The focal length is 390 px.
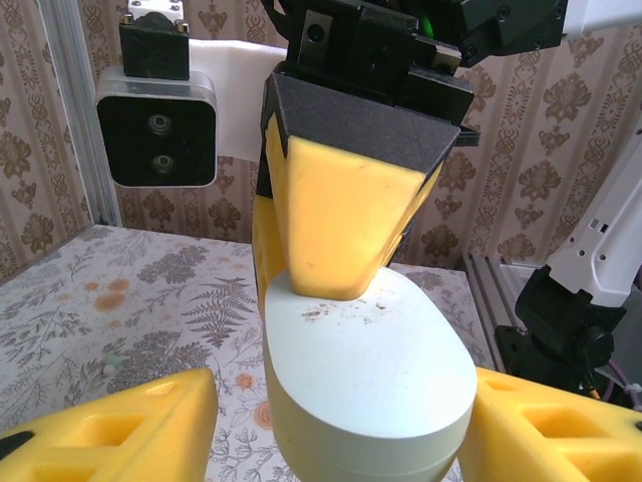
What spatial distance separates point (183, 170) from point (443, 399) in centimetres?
13.3

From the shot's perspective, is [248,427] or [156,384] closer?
[156,384]

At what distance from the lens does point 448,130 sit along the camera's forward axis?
115 mm

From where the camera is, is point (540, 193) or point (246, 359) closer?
point (246, 359)

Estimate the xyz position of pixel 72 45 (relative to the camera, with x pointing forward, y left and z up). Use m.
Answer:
(0.658, 0.429, 0.333)

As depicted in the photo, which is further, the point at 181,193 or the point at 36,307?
the point at 181,193

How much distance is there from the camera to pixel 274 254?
129 mm

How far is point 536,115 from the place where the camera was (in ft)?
2.02

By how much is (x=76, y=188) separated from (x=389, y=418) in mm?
853

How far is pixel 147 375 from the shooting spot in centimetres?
44.6

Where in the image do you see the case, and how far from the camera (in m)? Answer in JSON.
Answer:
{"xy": [366, 373], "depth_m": 0.067}

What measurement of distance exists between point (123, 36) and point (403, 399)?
144mm

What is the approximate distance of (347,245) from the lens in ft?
0.29

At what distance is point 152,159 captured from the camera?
0.15 metres

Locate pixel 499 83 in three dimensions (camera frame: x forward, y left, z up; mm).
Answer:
(603, -272, 245)

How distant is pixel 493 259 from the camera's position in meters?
0.73

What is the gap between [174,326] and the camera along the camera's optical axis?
0.52 metres

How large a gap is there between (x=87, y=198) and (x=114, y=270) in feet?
0.80
